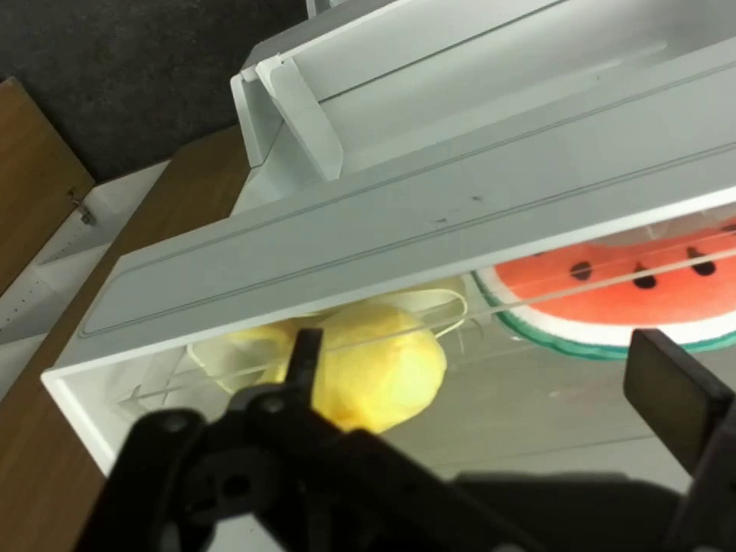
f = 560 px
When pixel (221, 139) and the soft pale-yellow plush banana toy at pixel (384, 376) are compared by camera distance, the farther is pixel (221, 139).
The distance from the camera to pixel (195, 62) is 148.0 cm.
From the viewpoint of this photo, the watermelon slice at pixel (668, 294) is 21.8 cm away.
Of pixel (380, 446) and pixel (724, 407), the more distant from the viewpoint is pixel (724, 407).
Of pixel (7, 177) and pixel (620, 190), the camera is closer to pixel (620, 190).
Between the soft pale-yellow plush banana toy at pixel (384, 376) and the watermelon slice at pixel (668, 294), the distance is 11.4 cm.
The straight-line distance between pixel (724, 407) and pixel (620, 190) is 8.4 cm.
